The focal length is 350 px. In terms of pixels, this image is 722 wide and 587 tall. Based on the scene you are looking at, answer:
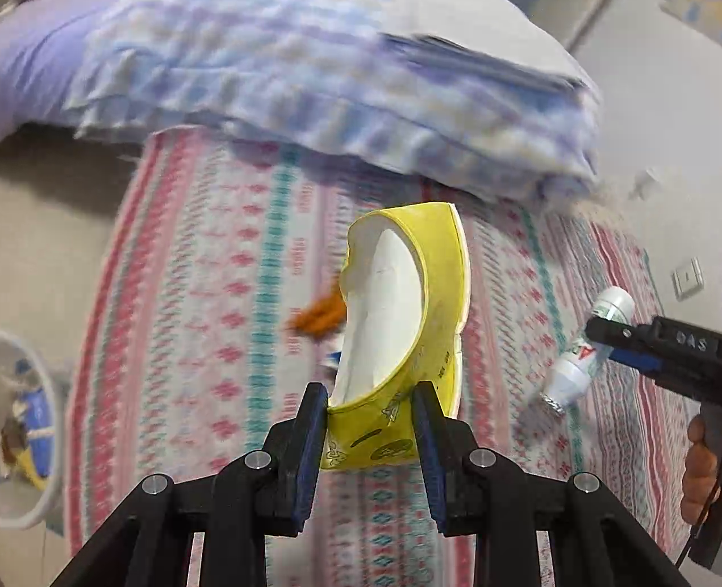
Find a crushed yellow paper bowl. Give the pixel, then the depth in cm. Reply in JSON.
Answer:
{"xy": [405, 319], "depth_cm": 12.0}

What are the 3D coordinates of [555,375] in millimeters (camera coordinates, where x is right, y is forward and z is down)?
(156, 244, 65)

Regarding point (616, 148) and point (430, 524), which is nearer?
point (430, 524)

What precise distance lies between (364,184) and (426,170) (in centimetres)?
7.0

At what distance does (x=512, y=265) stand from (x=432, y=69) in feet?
0.77

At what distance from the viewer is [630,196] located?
34.63 inches

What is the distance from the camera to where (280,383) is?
257 millimetres

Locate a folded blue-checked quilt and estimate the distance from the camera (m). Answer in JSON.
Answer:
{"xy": [326, 63], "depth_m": 0.290}

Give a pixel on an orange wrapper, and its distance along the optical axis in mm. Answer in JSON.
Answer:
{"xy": [320, 316], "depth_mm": 280}

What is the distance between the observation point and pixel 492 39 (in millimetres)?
280

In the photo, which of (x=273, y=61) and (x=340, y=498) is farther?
(x=273, y=61)

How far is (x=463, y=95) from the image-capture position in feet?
0.98

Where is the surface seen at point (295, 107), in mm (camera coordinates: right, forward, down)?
(-66, 307, -184)

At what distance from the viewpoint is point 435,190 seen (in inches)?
15.85

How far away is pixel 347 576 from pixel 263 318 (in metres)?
0.22

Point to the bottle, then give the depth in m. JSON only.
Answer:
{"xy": [587, 358], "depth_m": 0.233}

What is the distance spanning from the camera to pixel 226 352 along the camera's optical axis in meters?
0.26

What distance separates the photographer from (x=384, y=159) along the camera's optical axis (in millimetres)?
331

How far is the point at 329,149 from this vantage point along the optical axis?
1.086 feet

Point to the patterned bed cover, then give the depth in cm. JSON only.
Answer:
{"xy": [201, 319], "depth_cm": 26.2}

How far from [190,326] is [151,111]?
11.03 inches

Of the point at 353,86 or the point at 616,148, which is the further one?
the point at 616,148
